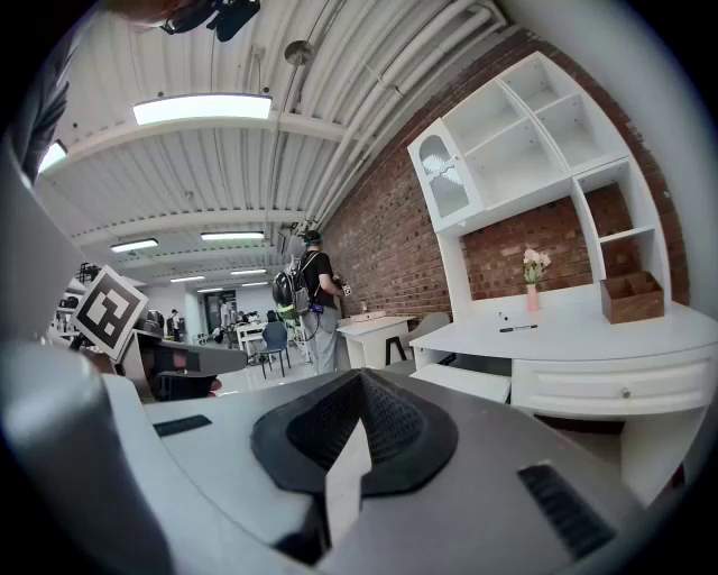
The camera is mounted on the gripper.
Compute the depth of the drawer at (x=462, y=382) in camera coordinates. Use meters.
~0.466 m.
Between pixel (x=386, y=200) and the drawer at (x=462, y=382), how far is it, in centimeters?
~169.9 cm.
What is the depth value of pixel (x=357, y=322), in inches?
~67.5 in.
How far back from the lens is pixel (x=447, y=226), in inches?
~32.4 in.
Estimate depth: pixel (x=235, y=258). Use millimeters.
~3733 mm.
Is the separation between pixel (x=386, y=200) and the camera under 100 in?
Yes.
